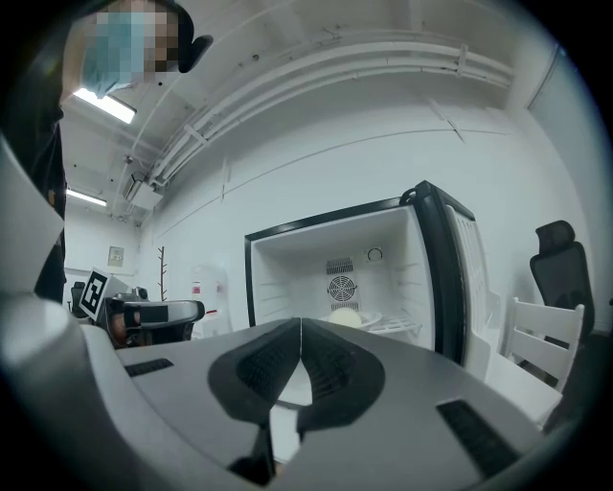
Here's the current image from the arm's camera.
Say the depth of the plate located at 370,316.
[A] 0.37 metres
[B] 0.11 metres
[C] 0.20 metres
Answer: A
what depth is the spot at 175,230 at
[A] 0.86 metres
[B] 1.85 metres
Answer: B
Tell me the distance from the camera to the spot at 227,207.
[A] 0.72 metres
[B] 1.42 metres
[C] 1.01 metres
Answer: B
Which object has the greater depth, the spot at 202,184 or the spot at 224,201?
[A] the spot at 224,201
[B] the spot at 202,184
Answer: B
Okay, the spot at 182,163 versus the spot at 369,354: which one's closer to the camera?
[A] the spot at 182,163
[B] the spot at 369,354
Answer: B
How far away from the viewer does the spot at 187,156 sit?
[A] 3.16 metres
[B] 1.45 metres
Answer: B
